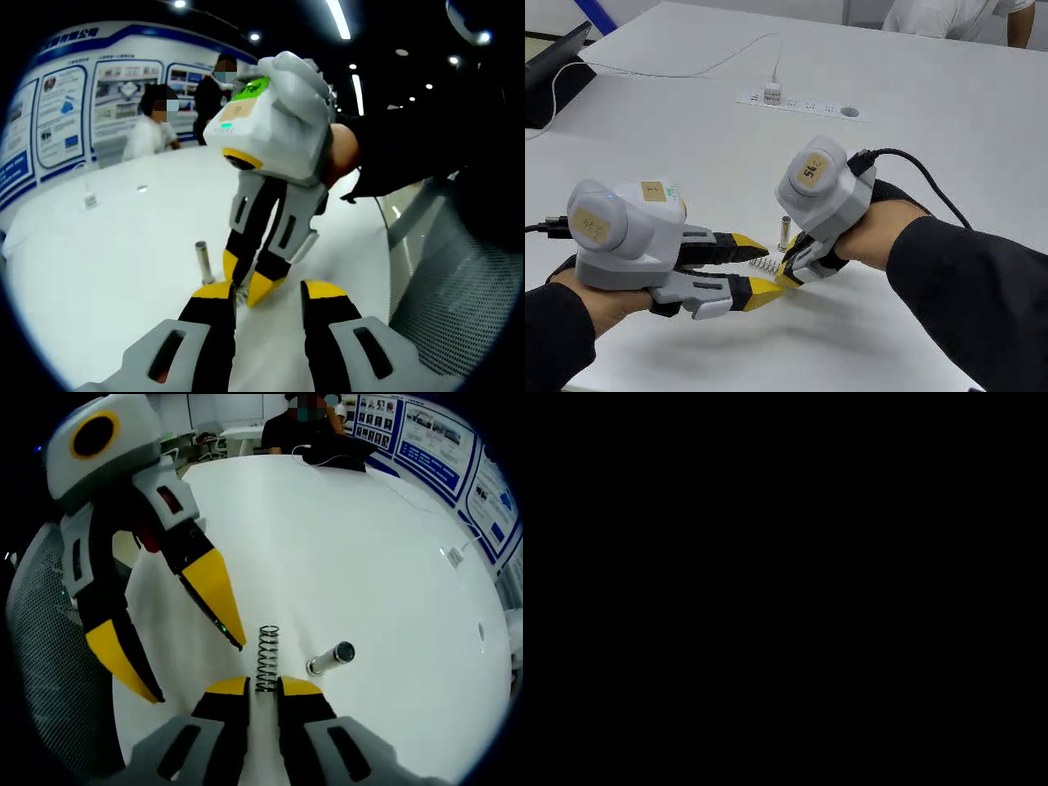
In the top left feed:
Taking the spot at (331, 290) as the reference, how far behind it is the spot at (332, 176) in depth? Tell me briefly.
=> 1.6 in, approximately.
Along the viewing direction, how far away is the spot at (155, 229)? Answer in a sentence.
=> It's roughly 9.8 in from the lens.
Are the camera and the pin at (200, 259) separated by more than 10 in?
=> no
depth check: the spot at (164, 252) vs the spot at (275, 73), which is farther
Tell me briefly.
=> The spot at (164, 252).
